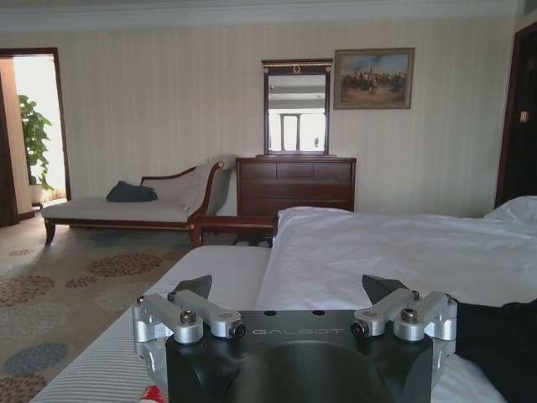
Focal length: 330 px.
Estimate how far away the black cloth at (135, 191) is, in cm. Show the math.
Real span ≈ 44.2 cm
Opposite edges: (110, 191), (153, 191)
Apparent span = 153 - 110 = 43 px
Distance from the camera = focal length * real span / apparent span = 330 * 44.2 / 43 = 339.2 cm
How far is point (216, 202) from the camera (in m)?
3.300
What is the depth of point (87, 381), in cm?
71.7
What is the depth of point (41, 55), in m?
3.758
